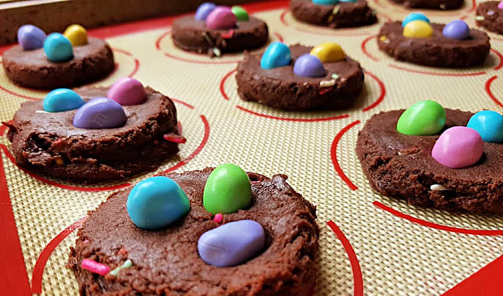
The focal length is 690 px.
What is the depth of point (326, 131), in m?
0.266
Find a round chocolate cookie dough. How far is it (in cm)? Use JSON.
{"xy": [94, 144], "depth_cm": 22.8}
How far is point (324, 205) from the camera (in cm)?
22.1
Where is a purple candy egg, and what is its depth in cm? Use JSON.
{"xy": [100, 114], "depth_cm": 23.4}
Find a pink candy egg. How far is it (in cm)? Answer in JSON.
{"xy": [458, 148], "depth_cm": 21.4}
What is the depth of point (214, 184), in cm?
19.0
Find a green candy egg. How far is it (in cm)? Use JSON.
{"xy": [227, 190], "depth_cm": 18.9}
